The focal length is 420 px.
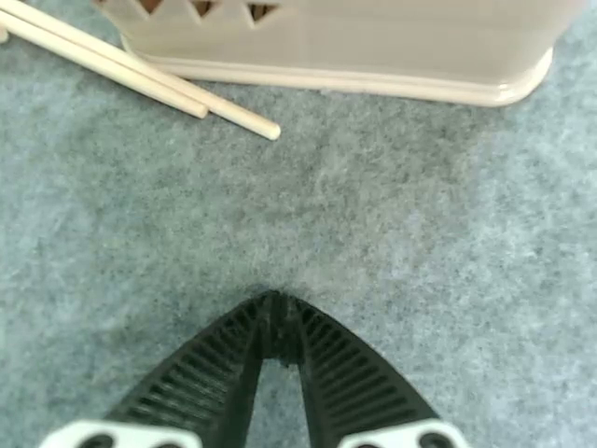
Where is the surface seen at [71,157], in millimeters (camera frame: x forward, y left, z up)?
(165, 86, 24)

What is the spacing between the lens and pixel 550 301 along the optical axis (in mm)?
139

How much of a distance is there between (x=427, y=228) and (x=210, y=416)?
0.10 m

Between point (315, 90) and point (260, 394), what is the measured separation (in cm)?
11.0

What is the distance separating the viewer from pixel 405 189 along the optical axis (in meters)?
0.15

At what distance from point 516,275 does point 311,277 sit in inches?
2.68

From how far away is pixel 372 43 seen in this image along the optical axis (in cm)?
14.0

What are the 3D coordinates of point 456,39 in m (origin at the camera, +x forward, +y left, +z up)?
(0.130, -0.049, 0.055)

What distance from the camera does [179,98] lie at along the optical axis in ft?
0.52

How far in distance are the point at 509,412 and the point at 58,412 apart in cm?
15.1

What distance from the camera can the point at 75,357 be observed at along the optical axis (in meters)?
0.15

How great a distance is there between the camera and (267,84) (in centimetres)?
16.2

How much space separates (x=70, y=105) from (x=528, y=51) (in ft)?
0.54

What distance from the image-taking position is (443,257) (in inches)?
5.72

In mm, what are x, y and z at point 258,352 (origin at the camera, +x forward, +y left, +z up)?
(113, 9, -35)

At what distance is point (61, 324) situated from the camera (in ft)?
0.51

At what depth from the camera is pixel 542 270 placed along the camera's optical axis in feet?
0.46

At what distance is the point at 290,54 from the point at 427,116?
0.177 ft
